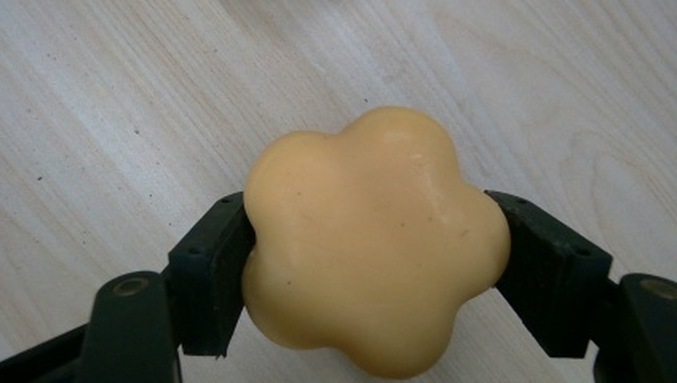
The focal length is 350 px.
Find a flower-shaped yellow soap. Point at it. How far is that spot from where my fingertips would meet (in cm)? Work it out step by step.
Where the fingertips would meet: at (365, 211), depth ~ 11.2 cm
Flower-shaped yellow soap: at (382, 248), depth ~ 7.2 cm
Forward = object depth - fingertip depth = 7.2 - 11.2 = -4.0 cm
Right of the fingertips ~ 0.0 cm
Down from the fingertips ~ 0.5 cm
Straight-line distance = sqrt(forward**2 + right**2 + down**2) = sqrt((-4.0)**2 + 0.0**2 + 0.5**2) = 4.0 cm
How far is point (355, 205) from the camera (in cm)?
7.3
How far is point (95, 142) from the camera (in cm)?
12.8
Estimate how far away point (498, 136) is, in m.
0.138
